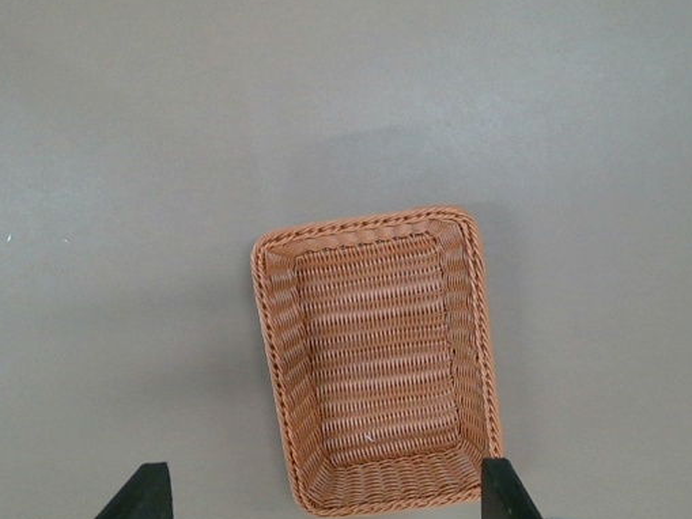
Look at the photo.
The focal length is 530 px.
Prompt: Can you tell if pixel column 40, row 216 is more than 90 centimetres away from the camera?
1. Yes
2. No
Response: 2

Prompt: Find out if pixel column 604, row 83 is farther than 30 centimetres from the camera
1. Yes
2. No
Response: 1

Prompt: What's the depth of pixel column 71, row 117 in this frame?
1. 34.8 centimetres
2. 110.1 centimetres
3. 61.9 centimetres
4. 195.9 centimetres
Response: 3

Prompt: how far away is pixel column 38, row 476 from the camera in this shot
1. 68.4 centimetres
2. 48.2 centimetres
Response: 1

